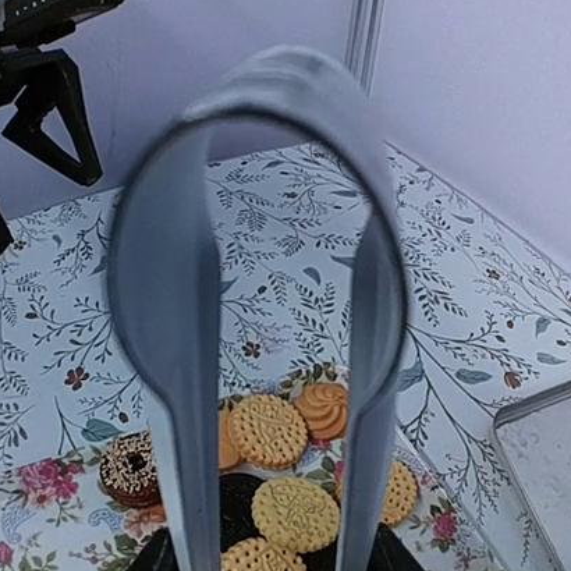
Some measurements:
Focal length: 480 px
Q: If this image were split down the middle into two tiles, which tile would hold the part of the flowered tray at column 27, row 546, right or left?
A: left
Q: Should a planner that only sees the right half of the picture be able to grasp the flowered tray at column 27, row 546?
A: no
